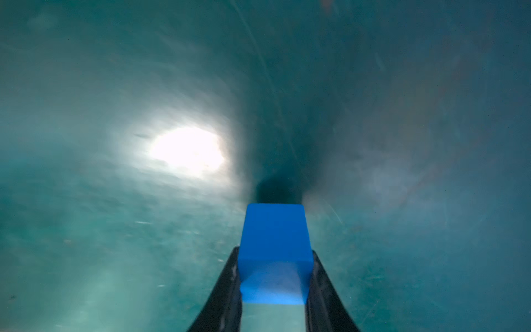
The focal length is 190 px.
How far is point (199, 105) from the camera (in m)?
0.087
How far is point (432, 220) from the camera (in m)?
0.118
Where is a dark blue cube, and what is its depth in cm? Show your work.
Position in the image: (275, 256)
Edge pixels: (238, 253), (312, 254)
Apparent size = sqrt((312 - 238)^2 + (254 - 253)^2) = 74 px
Physical size: about 2.8 cm
Distance from the camera = focal length * physical size / apparent size = 190 * 2.8 / 74 = 7.2 cm
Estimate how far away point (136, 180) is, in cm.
10.3
